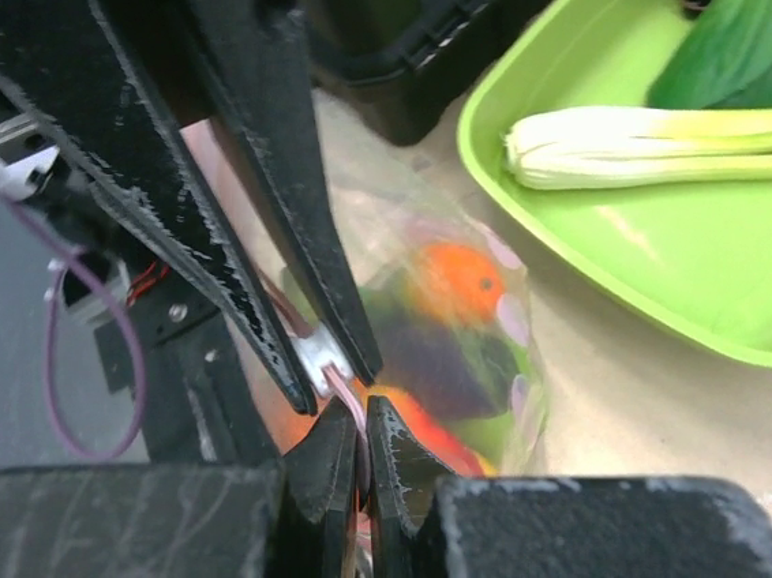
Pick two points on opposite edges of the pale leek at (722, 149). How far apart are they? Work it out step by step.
True size ≈ 4.8 cm
Opposite edges: (721, 111), (724, 180)
Size in the image = sqrt((724 - 721)^2 + (180 - 111)^2) = 69 px
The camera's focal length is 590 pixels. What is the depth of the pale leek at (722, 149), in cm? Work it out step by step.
Distance = focal length * true size / size in the image = 590 * 4.8 / 69 = 41.0 cm
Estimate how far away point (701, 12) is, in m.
0.44
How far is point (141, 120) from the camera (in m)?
0.09
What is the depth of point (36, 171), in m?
0.40
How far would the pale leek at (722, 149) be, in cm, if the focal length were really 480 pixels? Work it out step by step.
Distance = focal length * true size / size in the image = 480 * 4.8 / 69 = 33.4 cm
